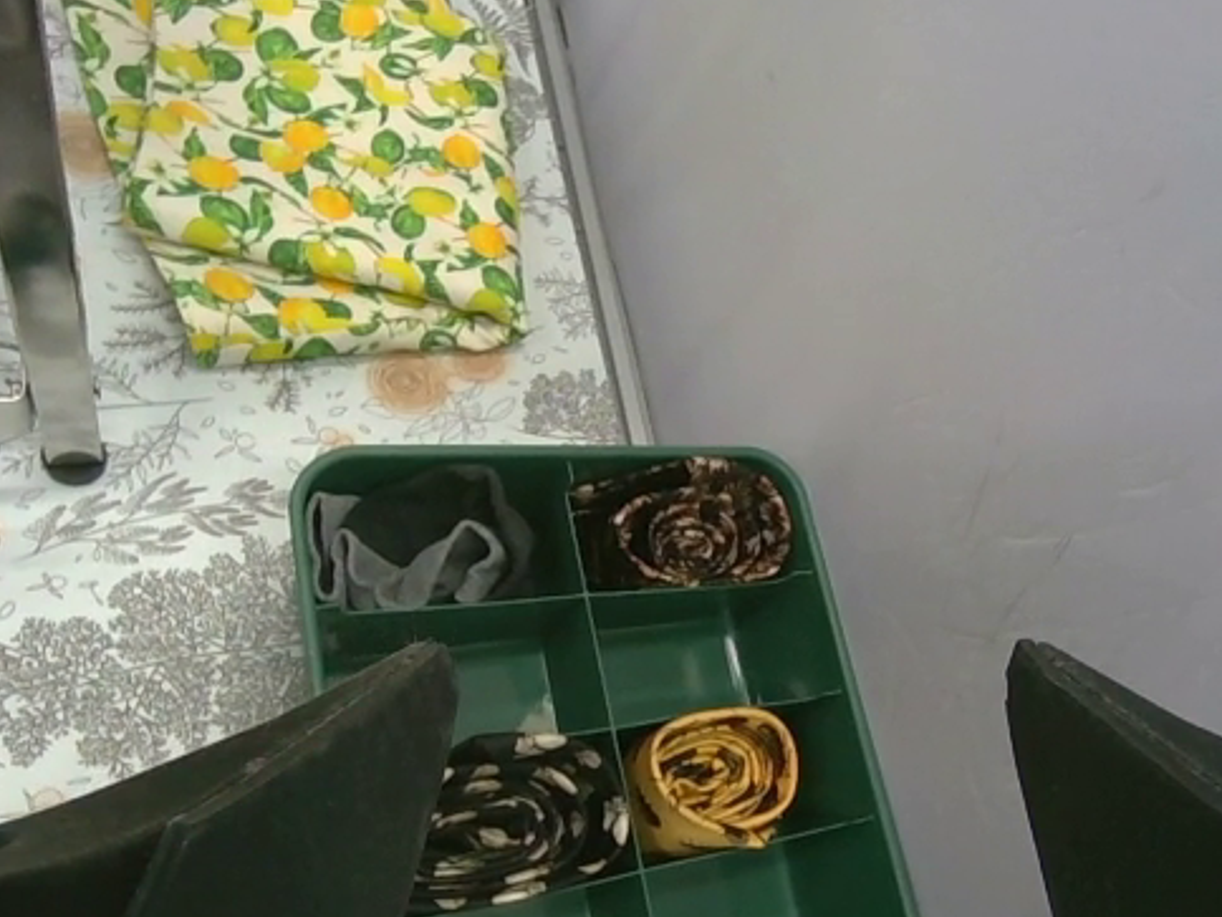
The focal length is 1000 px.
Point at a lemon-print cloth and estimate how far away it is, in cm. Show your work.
Pixel: (246, 309)
Endpoints: (109, 149), (502, 126)
Size in pixels = sqrt((502 - 109)^2 + (149 - 126)^2) = 394 px
Real size: about 19.3 cm
Depth = focal length * real size / size in pixels = 1000 * 19.3 / 394 = 49.0 cm
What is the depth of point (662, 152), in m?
0.58
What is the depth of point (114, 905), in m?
0.07
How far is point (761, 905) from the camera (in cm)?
49.1
